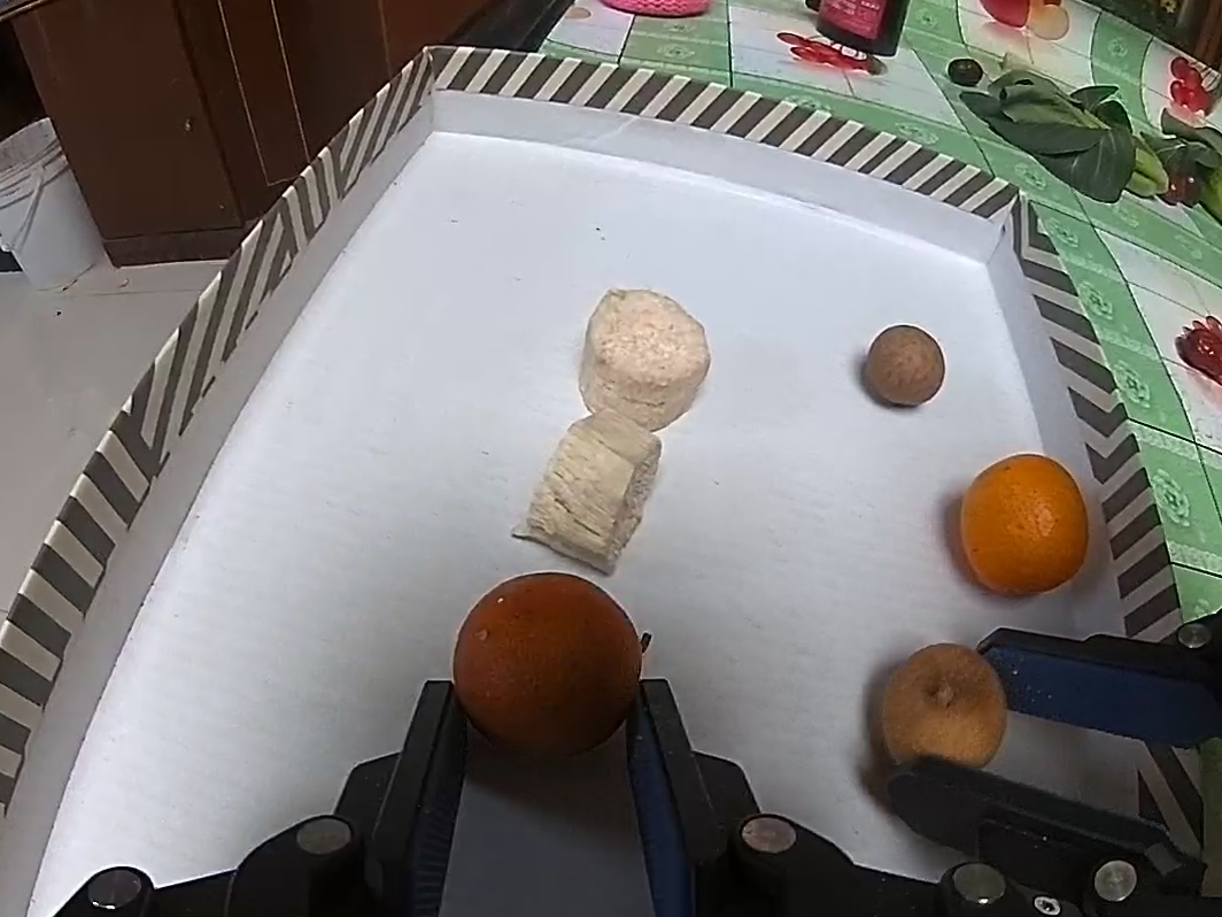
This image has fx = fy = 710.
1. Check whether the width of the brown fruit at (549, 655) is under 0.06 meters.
Yes
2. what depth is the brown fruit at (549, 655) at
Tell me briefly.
0.107 meters, roughly.
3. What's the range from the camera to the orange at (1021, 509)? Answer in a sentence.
Its depth is about 0.128 meters.
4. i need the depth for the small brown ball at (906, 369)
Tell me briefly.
Depth: 0.162 meters.
